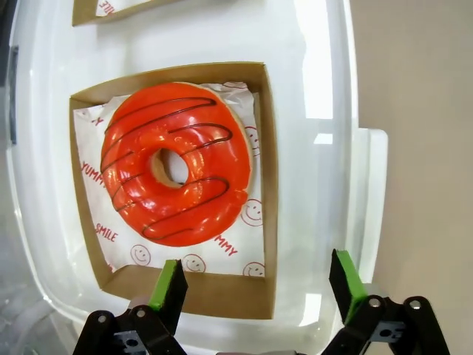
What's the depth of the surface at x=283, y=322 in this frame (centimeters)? 17.6 cm
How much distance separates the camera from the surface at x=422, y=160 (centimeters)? 14.2 cm
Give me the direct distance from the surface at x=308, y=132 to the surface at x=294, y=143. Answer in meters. 0.010 m
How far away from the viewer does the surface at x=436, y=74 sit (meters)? 0.128 m
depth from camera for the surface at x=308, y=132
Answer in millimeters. 146 mm
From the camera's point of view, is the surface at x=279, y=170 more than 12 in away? nope
